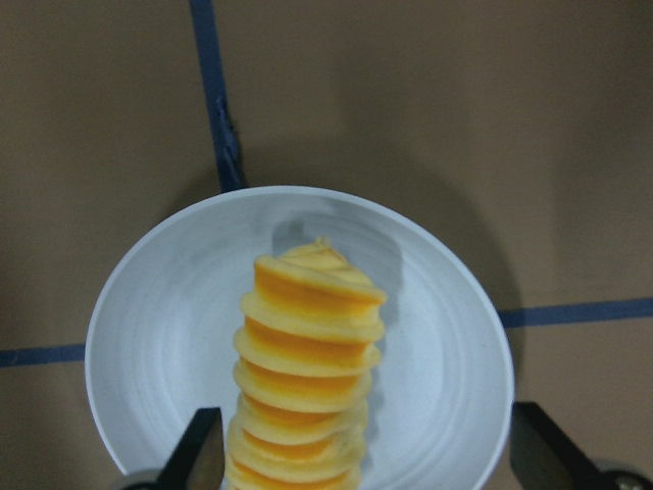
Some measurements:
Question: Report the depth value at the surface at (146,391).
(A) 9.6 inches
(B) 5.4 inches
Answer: (A) 9.6 inches

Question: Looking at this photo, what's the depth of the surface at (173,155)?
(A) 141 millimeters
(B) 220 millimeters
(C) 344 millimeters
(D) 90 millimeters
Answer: (B) 220 millimeters

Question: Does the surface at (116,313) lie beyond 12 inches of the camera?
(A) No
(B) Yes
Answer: (A) No

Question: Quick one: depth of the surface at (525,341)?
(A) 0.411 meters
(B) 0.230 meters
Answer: (B) 0.230 meters

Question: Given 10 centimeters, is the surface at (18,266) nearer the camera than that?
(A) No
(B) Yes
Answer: (A) No

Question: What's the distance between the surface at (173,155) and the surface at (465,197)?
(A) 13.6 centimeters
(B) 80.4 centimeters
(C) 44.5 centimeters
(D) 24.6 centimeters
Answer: (A) 13.6 centimeters

